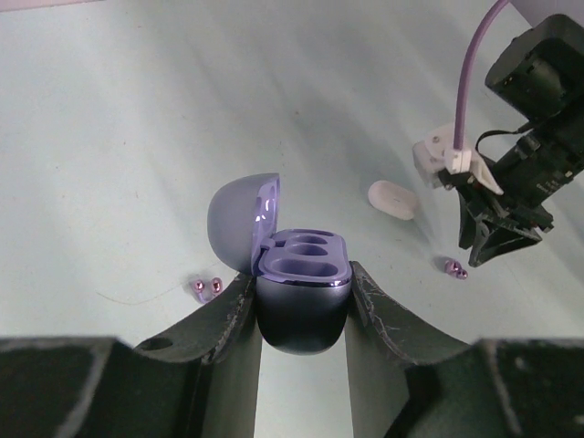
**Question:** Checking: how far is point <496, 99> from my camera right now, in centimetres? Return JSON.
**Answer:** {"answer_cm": 63.5}

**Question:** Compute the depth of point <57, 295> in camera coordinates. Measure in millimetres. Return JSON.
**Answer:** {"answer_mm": 369}

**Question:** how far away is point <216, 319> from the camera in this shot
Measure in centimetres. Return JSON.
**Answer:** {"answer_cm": 9.0}

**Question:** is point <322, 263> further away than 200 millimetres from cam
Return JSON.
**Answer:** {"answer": false}

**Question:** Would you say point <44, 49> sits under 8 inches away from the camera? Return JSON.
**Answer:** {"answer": false}

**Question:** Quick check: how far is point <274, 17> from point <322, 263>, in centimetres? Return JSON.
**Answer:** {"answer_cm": 57.4}

